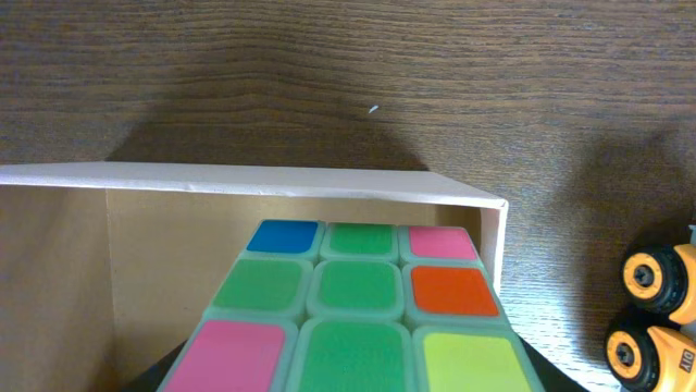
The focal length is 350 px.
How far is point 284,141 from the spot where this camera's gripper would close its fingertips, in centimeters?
12.1

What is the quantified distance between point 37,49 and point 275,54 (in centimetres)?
13.5

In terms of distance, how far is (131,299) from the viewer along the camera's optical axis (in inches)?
8.06

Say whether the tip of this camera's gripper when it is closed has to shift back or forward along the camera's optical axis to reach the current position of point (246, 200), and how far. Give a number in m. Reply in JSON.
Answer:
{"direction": "forward", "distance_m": 0.101}

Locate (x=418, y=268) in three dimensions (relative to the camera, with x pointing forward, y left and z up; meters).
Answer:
(0.089, -0.019, -0.019)

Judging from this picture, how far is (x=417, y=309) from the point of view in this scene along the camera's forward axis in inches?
3.00

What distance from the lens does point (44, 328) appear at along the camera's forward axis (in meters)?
0.161

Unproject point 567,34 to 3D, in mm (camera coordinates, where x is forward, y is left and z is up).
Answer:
(179, -114, 82)

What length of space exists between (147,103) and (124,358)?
15.2 centimetres

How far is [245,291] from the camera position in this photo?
3.22 inches

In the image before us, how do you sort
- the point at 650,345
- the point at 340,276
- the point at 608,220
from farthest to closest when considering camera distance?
1. the point at 608,220
2. the point at 650,345
3. the point at 340,276

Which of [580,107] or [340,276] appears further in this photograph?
[580,107]

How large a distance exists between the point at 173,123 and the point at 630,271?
0.839 feet

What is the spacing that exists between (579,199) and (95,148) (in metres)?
0.271

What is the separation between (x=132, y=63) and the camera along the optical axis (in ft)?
0.633

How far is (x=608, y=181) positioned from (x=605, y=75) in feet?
0.180

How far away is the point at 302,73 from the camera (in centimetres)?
18.8

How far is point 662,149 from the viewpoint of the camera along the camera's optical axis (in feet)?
0.600

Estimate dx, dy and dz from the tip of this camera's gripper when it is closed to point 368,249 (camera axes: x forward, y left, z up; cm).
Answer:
(0.2, -0.7, 2.0)

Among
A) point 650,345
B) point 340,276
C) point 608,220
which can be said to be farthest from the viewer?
point 608,220

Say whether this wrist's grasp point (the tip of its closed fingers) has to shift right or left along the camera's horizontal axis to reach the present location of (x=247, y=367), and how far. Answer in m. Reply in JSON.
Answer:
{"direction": "left", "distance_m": 0.017}

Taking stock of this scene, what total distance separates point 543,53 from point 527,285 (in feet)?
0.407

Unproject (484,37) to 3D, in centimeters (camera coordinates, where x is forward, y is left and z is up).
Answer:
(18.1, -7.2, 8.1)

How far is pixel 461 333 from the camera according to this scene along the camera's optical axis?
7.1cm

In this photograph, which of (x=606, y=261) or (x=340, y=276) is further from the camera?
(x=606, y=261)

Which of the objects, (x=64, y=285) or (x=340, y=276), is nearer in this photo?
(x=340, y=276)

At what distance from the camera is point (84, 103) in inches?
7.76
